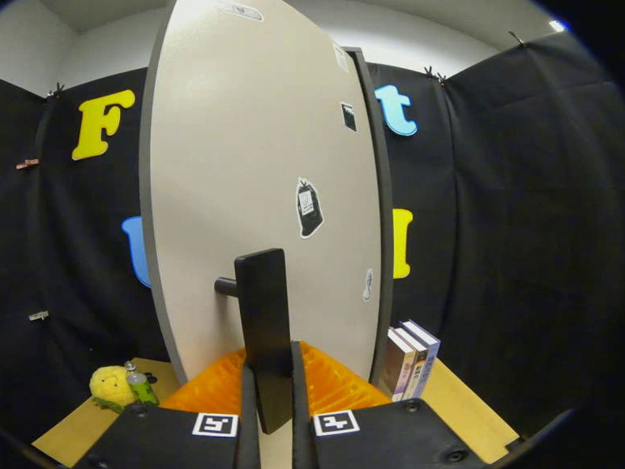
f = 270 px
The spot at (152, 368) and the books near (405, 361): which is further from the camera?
The spot at (152, 368)
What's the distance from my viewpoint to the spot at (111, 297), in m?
0.689 m
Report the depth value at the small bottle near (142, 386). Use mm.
449 mm
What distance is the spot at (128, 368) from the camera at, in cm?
45.5 cm
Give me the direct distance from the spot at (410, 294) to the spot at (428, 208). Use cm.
41.0 cm
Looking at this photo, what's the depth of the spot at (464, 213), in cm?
102.2 cm
